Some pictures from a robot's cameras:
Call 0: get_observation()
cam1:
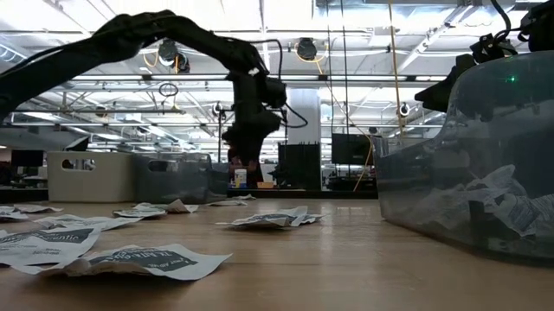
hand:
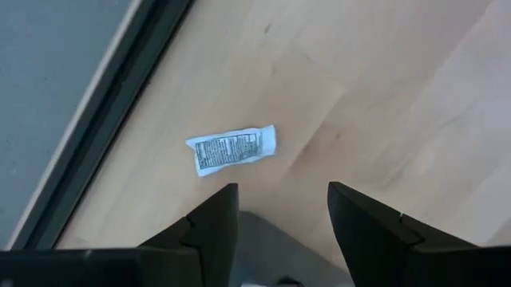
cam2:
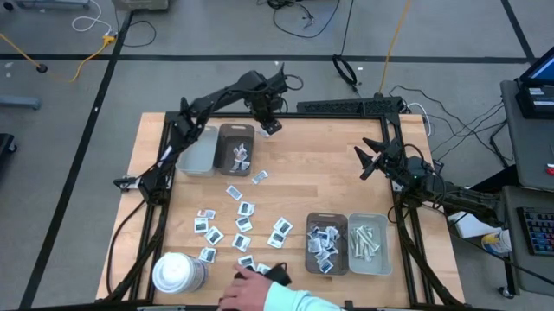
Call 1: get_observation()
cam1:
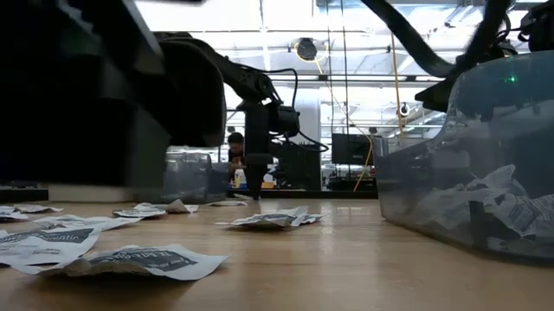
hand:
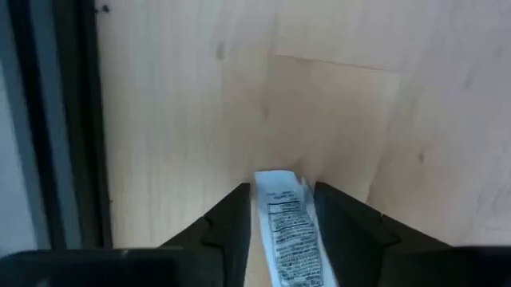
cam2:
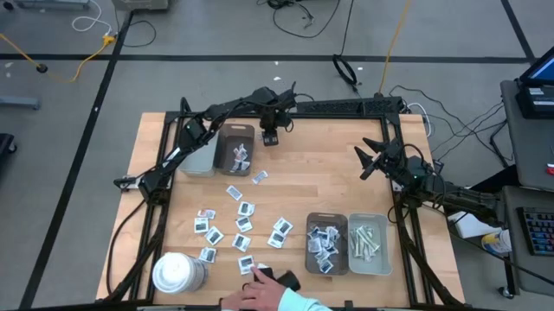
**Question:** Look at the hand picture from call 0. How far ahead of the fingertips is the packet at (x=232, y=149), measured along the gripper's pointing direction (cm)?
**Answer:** 6.9

